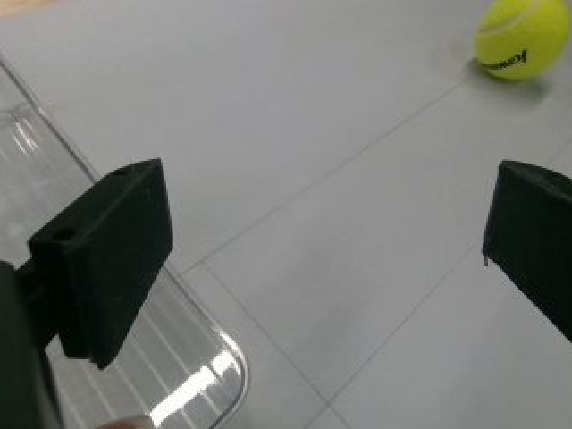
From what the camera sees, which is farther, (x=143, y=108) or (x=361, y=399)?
(x=143, y=108)

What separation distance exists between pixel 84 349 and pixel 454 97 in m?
0.307

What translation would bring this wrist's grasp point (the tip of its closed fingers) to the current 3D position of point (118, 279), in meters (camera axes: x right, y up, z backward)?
(-0.043, -0.017, 0.030)

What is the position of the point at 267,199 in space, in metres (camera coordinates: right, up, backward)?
(-0.011, 0.009, -0.226)

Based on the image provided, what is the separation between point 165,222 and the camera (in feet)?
0.323

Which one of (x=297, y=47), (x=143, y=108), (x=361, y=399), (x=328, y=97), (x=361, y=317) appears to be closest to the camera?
(x=361, y=399)

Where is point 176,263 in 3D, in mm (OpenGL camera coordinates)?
(-55, -25, -197)

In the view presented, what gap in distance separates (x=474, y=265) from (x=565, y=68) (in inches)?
10.05

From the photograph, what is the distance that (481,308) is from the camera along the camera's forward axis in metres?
0.192

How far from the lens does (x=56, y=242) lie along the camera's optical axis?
0.212 ft

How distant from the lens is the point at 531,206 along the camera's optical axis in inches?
3.23

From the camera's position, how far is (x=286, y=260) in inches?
7.96

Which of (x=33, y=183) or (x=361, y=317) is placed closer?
(x=361, y=317)

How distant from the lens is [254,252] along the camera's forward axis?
0.668 ft

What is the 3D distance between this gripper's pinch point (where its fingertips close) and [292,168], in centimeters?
13.6

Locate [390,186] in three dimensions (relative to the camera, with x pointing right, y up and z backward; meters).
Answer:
(0.065, 0.017, -0.238)

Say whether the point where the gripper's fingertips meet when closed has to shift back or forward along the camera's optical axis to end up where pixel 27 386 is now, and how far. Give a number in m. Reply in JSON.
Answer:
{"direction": "back", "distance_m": 0.060}

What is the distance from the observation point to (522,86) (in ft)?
1.037

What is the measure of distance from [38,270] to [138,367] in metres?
0.114

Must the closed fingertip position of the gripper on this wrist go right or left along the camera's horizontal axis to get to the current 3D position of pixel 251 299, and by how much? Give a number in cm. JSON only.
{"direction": "left", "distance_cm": 2.6}

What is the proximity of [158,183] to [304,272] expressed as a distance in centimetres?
11.7

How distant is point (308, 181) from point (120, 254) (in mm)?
167

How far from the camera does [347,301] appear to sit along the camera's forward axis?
0.624 feet

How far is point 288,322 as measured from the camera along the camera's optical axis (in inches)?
7.16

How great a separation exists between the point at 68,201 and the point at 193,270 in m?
0.083

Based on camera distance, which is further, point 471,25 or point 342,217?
point 471,25

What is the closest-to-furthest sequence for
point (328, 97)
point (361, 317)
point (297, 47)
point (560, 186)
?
point (560, 186), point (361, 317), point (328, 97), point (297, 47)
